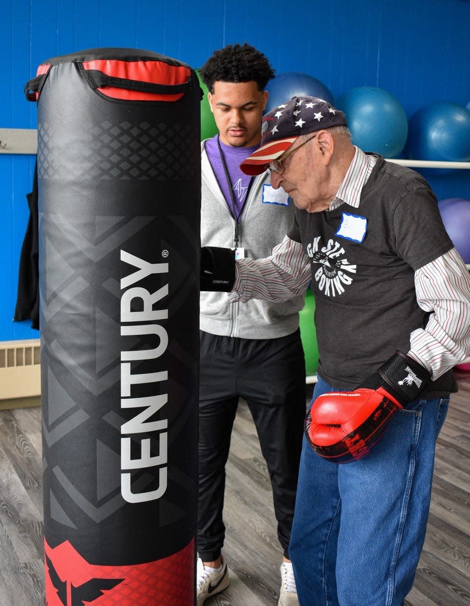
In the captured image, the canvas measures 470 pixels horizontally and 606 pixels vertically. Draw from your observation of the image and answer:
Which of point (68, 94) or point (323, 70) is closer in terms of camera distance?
point (68, 94)

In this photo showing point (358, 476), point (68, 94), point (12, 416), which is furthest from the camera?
point (12, 416)

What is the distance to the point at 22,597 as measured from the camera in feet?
6.96

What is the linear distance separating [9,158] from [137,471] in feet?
10.8

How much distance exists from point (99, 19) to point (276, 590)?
342 centimetres

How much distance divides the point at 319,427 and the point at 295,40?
151 inches

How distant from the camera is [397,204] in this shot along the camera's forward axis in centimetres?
132

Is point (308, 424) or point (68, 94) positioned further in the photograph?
point (308, 424)

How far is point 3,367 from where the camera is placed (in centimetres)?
390

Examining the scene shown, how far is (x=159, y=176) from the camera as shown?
98 centimetres

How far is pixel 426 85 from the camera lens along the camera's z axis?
16.8ft

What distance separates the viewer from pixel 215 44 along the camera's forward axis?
4285 mm

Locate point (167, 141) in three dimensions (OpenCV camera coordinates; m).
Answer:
(-0.11, -0.25, 0.98)

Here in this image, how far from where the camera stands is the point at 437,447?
138 inches

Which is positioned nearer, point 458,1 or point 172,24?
point 172,24

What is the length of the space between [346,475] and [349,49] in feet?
13.4

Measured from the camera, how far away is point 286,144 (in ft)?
4.53

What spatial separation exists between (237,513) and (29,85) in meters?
2.14

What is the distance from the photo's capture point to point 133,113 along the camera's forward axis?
3.11 feet

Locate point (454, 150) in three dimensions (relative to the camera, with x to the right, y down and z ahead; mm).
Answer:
(1580, -1100, 4496)

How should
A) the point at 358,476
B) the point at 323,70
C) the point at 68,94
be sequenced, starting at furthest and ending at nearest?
the point at 323,70 → the point at 358,476 → the point at 68,94

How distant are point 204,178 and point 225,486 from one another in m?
1.59

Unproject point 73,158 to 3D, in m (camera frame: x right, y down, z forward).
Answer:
(-0.25, -0.22, 0.97)
